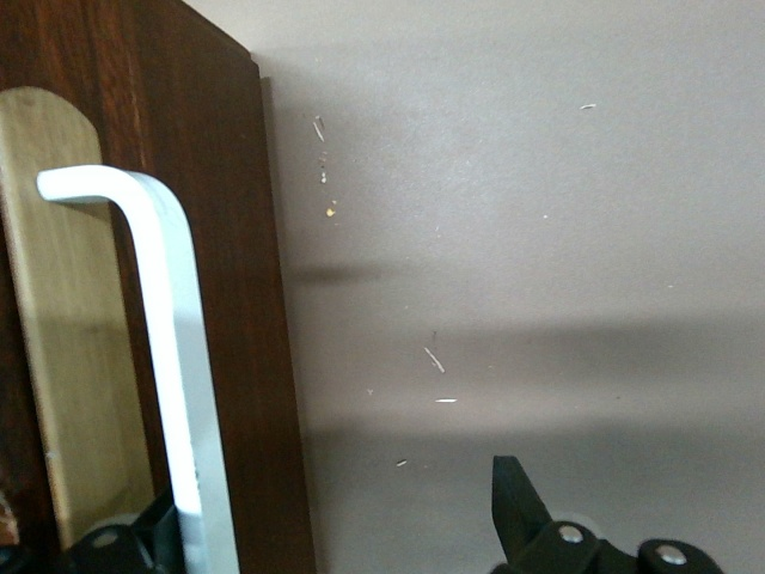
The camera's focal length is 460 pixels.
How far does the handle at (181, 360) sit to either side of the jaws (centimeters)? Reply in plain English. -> Lining my fingers up with the handle at (181, 360) takes a sideways move of 4.1 cm to the left.
